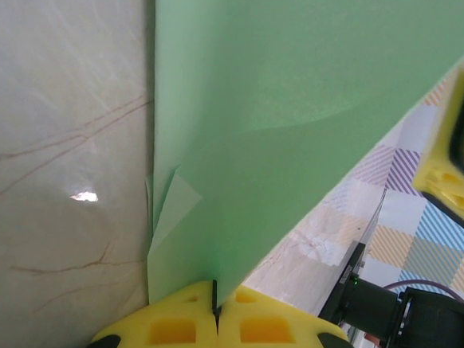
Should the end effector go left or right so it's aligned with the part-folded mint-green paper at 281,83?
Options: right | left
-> right
